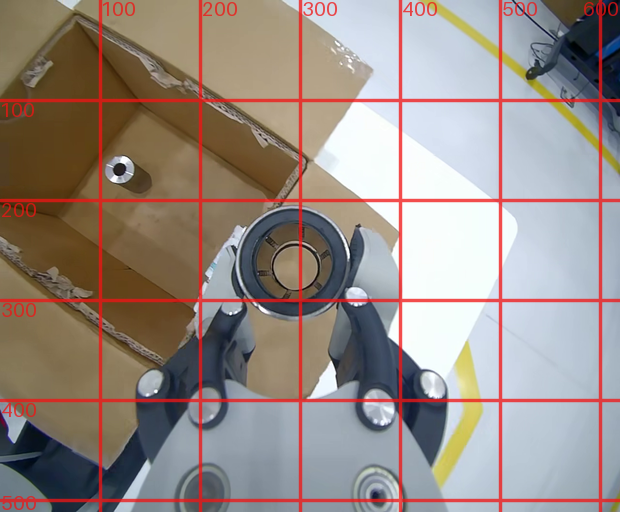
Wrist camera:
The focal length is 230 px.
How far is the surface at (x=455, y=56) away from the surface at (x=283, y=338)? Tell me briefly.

About 70.6 in.

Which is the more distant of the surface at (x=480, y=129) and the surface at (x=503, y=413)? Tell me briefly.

The surface at (x=480, y=129) is the farther one.

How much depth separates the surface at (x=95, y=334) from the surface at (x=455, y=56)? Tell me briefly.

Roughly 41.0 in.

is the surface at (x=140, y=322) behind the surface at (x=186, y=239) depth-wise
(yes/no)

No

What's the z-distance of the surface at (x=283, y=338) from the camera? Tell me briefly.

8.3 in, roughly.

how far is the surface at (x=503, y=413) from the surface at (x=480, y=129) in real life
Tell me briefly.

That's roughly 56.2 in.

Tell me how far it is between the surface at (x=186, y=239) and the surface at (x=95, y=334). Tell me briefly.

7.0 in or so.

